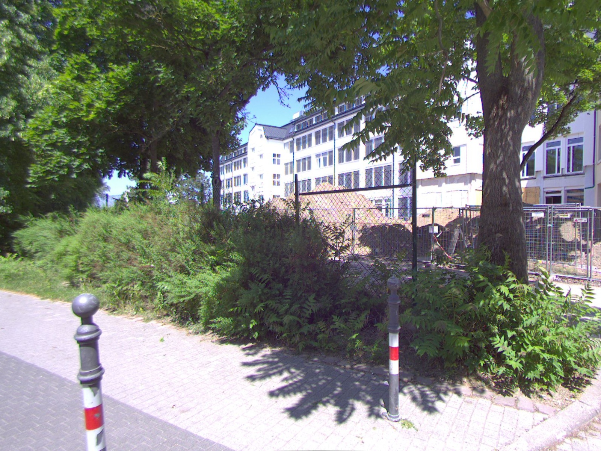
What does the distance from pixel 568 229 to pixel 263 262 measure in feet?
45.7

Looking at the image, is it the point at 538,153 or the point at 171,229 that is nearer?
the point at 171,229

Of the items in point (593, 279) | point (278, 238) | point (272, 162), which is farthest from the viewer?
point (272, 162)

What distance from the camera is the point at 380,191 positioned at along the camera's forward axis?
4922cm

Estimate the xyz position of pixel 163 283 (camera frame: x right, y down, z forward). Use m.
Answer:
(-1.92, 0.78, 5.32)

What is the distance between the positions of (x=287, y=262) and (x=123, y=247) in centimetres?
355

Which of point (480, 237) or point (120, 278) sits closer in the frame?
point (480, 237)

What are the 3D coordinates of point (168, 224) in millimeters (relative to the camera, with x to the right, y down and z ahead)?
(-2079, -12, 5996)

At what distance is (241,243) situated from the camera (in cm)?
496

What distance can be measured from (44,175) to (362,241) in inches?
460

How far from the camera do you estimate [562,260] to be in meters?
12.3

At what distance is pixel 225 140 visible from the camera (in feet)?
58.1

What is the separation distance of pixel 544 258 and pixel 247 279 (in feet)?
34.0

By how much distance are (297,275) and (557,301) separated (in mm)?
5792

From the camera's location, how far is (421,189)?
39079 millimetres

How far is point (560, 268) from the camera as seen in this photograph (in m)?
10.3

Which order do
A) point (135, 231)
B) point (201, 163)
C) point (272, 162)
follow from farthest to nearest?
point (272, 162)
point (201, 163)
point (135, 231)

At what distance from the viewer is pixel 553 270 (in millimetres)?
10175

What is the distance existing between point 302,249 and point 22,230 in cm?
1055

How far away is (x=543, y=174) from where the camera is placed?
3143 cm

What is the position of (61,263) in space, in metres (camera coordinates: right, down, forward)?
(-4.92, 0.76, 7.93)

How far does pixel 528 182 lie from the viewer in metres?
32.6

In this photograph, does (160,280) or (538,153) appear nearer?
(160,280)
